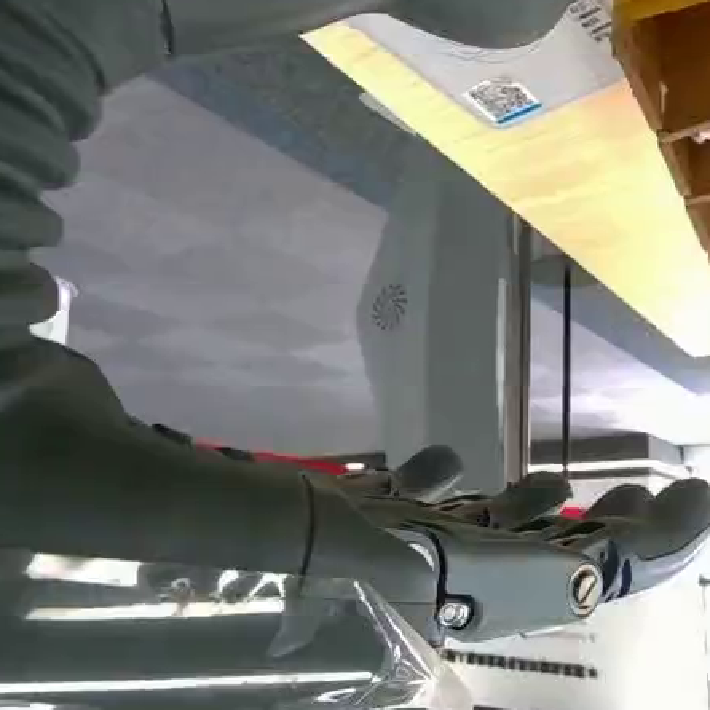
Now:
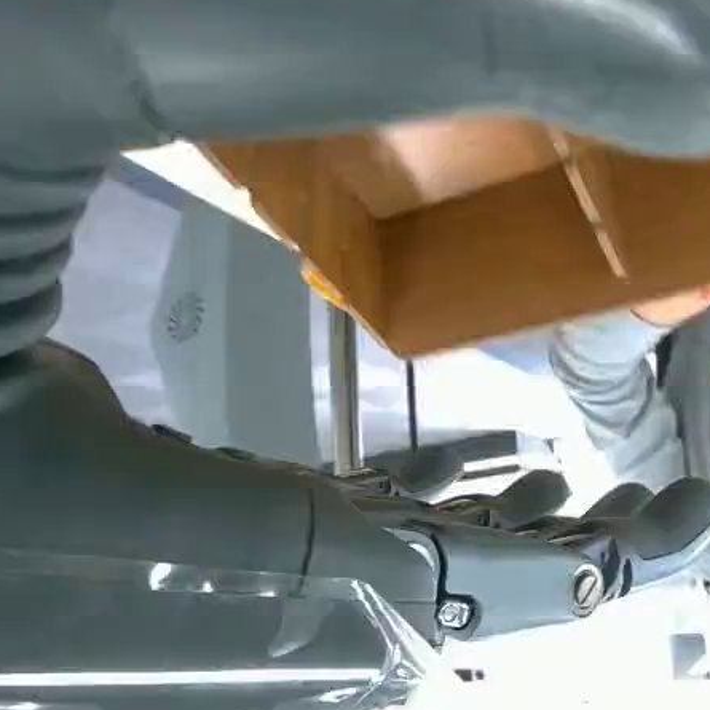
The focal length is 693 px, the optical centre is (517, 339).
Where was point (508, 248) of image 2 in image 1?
out of view
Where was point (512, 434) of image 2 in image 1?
[644, 437]
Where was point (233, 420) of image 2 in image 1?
[430, 407]
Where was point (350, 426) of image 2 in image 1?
[521, 420]
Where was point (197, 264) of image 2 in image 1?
[402, 257]
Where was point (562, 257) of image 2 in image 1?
out of view
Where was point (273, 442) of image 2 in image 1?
[462, 431]
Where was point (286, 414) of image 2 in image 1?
[474, 405]
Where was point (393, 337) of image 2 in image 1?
out of view
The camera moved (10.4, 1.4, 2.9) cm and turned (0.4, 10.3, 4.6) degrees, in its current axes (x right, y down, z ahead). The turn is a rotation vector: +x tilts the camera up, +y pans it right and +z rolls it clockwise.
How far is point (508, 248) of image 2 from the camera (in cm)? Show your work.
Same point in image 1: out of view, so can't triangulate
Depth by eye ≈ 25.4 cm
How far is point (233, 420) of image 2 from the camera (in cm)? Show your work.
Same point in image 1: (430, 407)
Lens distortion: small
With the camera's turn undone = (430, 407) rotated by (-0.4, -10.3, -4.6) degrees = (305, 427)
Parallax in x = 305 - 233 = 72 px
Pixels from centre = 305 - 517 = -212 px
Depth = (focal length · move right - pixels from centre · move ahead) / parallax = (693 · 10.4 - (-212) · 2.9) / 72 = (7207.2 - (-614.8)) / 72 = 7822 / 72 = 108.6 cm
